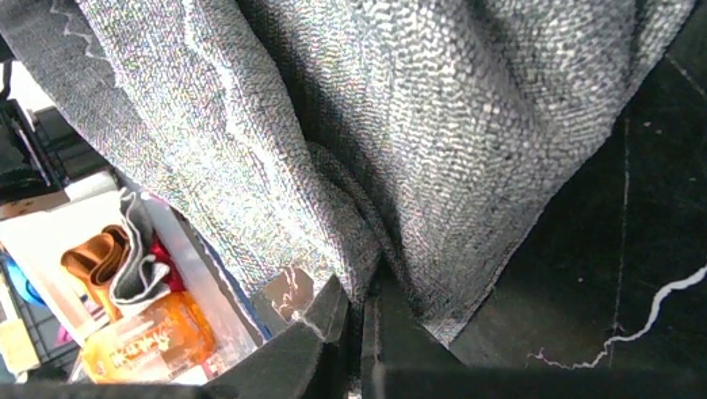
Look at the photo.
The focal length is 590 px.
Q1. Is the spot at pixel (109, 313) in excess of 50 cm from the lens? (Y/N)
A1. Y

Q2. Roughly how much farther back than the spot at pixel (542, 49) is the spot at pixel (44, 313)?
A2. Roughly 239.8 cm farther from the camera.

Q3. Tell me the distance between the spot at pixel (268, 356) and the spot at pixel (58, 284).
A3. Just about 78.7 cm.

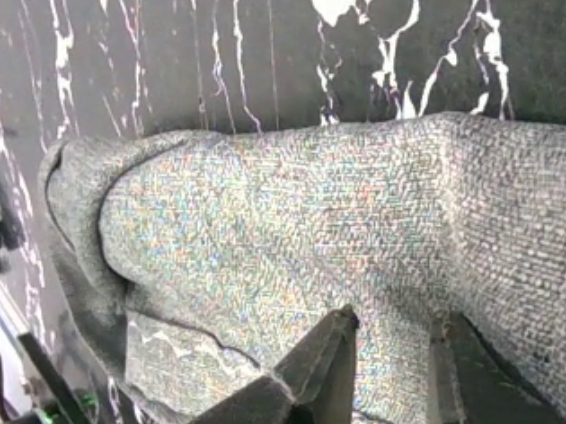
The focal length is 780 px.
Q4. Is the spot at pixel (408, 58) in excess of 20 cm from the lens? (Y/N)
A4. N

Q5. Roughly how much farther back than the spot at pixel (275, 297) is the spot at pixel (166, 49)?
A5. Roughly 6.1 cm farther from the camera.

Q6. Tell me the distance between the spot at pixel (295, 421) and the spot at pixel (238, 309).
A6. Just about 10.2 cm.

